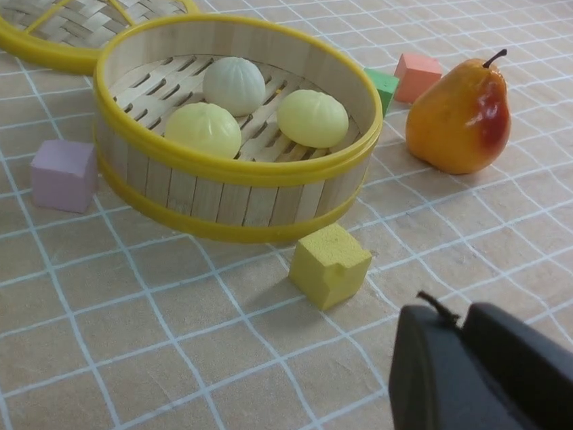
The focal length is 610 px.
In reality, the basket located at (x=265, y=197) is 19.7 cm wide.
As the crow flies, the orange-red glossy pear located at (x=458, y=123) to the basket located at (x=265, y=197) is 18.8 cm.
The basket located at (x=265, y=197) has a depth from the camera of 41.0 cm.
The camera is separated from the orange-red glossy pear by 49.0 cm.
